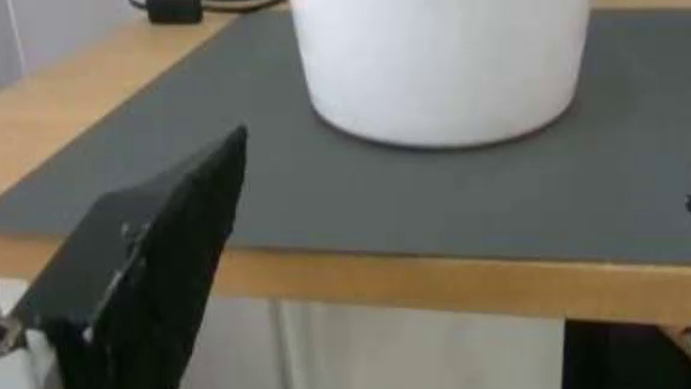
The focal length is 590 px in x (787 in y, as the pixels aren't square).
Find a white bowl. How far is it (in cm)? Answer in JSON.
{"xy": [442, 7], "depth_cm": 32.8}
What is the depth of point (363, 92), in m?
0.366
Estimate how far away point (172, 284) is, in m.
0.098
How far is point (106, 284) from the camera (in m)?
0.083
